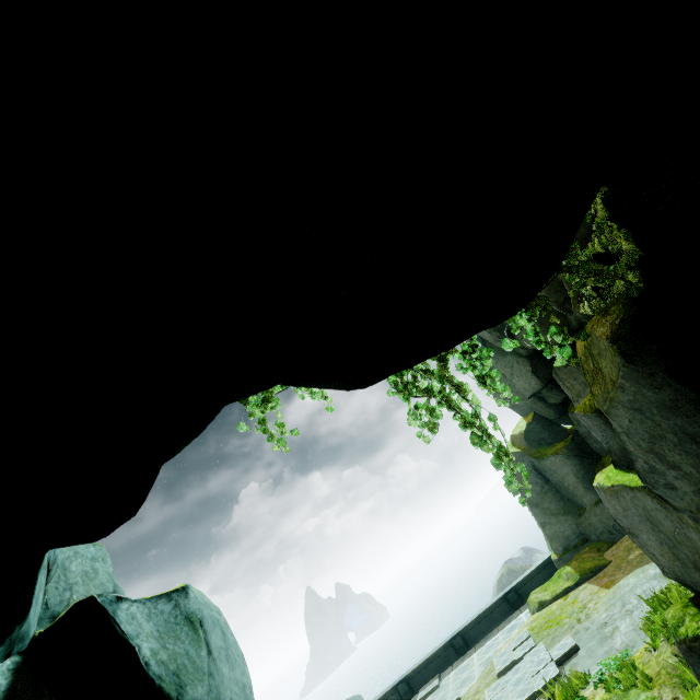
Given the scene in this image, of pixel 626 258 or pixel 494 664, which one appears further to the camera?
pixel 494 664

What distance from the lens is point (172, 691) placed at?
2223mm

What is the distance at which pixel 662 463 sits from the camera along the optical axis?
14.5ft

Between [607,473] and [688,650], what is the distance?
7.73 ft

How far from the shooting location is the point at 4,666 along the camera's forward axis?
1.94 meters

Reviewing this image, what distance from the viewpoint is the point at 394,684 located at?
729 inches

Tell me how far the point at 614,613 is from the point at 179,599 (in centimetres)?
1278

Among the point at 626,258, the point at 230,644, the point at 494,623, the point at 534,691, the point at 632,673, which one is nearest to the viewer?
the point at 230,644

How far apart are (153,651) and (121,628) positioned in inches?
11.4

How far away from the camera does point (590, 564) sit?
13609 millimetres

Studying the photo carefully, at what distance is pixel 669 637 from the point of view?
557cm

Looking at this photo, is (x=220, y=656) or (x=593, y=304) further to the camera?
(x=593, y=304)

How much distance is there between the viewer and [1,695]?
1.82 meters

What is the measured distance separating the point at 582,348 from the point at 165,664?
20.2 feet

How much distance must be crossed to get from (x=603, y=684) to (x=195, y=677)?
7.54m

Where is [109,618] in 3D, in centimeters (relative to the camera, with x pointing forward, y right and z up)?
(231, -159, -177)

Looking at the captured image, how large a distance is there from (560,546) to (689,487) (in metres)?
15.9

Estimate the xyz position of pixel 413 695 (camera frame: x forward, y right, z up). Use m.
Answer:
(18.03, 3.30, -17.78)

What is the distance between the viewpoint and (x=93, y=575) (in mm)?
3395

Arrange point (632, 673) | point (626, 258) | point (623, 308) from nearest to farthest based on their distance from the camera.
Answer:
point (623, 308), point (626, 258), point (632, 673)

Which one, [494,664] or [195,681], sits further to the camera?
[494,664]

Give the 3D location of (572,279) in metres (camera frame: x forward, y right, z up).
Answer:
(5.00, 3.18, 1.01)

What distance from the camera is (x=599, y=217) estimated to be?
541 cm
